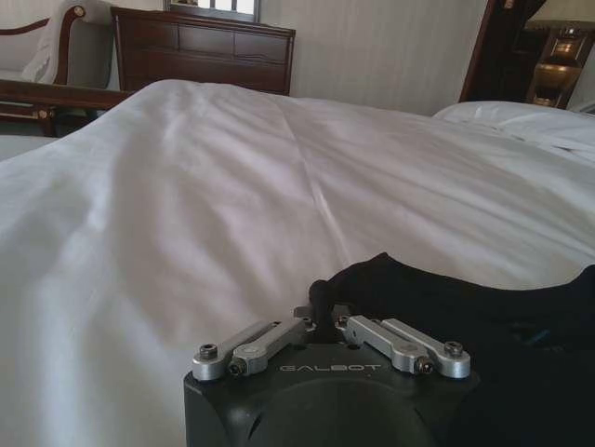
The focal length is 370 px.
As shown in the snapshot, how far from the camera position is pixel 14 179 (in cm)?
37.2

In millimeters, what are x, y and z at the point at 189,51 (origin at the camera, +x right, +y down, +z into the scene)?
(-741, -1180, 2432)

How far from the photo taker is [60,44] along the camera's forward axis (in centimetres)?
209.7

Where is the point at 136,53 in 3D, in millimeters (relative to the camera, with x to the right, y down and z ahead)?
(-1082, -1154, 2398)

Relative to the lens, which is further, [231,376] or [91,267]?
[91,267]

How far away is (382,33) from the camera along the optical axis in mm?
2965

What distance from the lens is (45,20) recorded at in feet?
8.598

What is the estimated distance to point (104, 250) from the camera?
0.259m

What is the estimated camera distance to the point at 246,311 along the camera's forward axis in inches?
8.74

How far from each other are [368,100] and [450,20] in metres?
0.889

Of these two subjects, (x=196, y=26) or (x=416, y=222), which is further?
(x=196, y=26)

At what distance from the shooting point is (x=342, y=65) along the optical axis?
119.47 inches

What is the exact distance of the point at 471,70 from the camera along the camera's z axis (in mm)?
3064

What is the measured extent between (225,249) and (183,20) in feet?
8.443

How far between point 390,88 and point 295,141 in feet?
9.505

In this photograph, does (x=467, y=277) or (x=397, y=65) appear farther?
(x=397, y=65)

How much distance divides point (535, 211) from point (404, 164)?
0.193m

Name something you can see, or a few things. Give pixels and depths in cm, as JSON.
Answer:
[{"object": "black cloth", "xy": [521, 326], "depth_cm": 24.3}]
